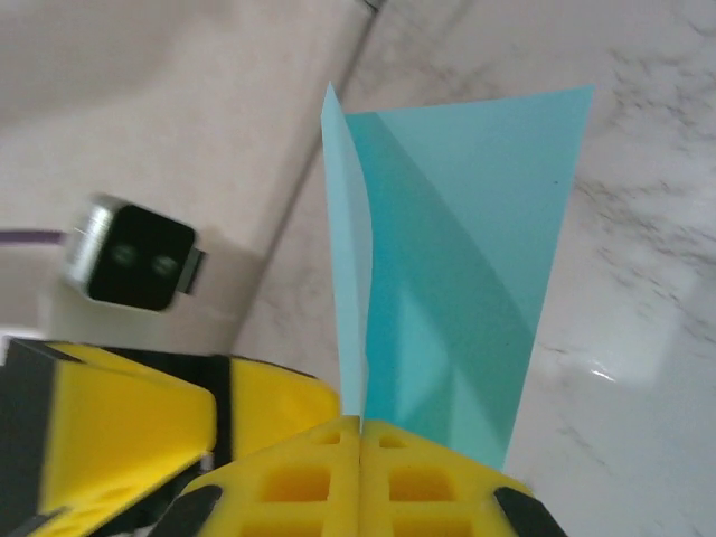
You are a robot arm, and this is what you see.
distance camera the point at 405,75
0.468 m
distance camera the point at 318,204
0.544 m
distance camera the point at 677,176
0.205 m
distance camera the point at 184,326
0.654 m
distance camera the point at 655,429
0.179 m
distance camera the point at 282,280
0.558 m
